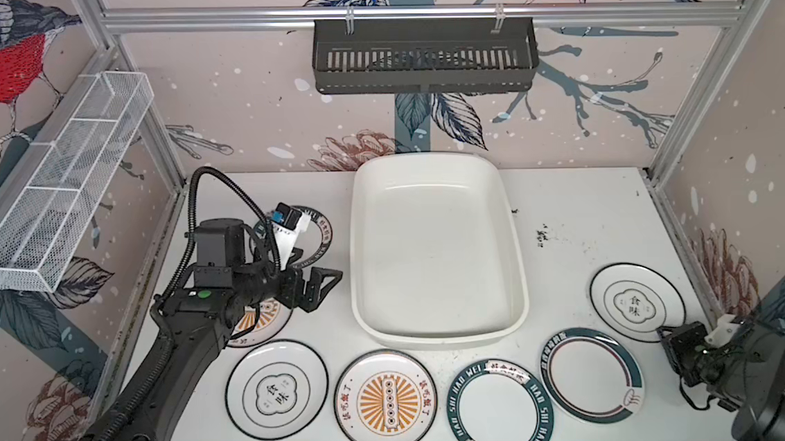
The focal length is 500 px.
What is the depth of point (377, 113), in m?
1.15
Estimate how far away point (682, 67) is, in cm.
105.1
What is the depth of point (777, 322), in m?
0.88
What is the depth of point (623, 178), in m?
1.22
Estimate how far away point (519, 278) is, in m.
0.94
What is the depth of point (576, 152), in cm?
122.6
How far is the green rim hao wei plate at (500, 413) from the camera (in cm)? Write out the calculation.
Edges: (446, 413), (553, 413)
Actual span ≈ 18.2 cm
Span in pixels = 553 - 446 = 107 px
Distance = focal length · actual span / span in pixels = 500 · 18.2 / 107 = 85.0 cm
